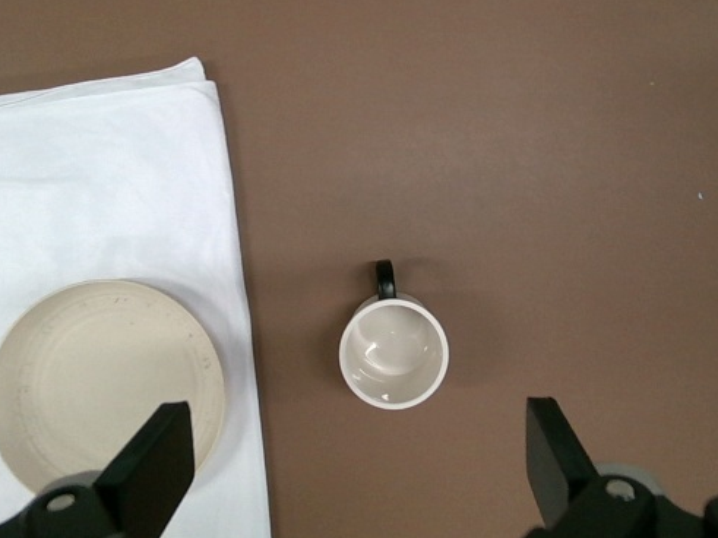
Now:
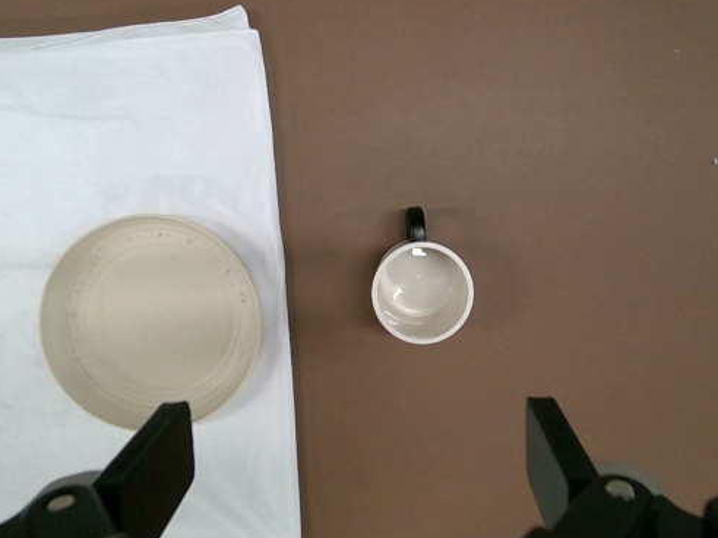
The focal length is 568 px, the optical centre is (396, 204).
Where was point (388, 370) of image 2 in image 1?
[365, 434]
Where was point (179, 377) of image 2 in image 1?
hidden
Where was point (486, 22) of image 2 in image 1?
[452, 63]
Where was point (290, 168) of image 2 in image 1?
[253, 223]
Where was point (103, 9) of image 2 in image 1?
[53, 66]
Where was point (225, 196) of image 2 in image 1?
[185, 256]
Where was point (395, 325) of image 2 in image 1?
[367, 390]
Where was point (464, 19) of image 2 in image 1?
[429, 61]
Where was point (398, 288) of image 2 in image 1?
[372, 346]
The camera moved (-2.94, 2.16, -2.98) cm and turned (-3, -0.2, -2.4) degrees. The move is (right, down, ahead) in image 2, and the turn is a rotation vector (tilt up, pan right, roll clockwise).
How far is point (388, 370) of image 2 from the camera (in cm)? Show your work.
Match in image 1: (365, 434)
Lens distortion: small
With the camera's turn undone = (365, 434) rotated by (3, 0.2, 2.4) degrees = (359, 399)
Disparity in x = 359 - 388 = -29 px
Pixels from centre = 359 - 396 = -37 px
Depth = (focal length · move right - pixels from centre · move ahead) / disparity = (568 · (-2.94) - (-37) · (-2.98)) / (-29) = (-1669.92 - 110.26) / (-29) = -1780.18 / (-29) = 61.4 cm
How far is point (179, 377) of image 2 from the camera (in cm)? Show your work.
Match in image 1: hidden, so can't triangulate
Depth by eye ≈ 59.7 cm
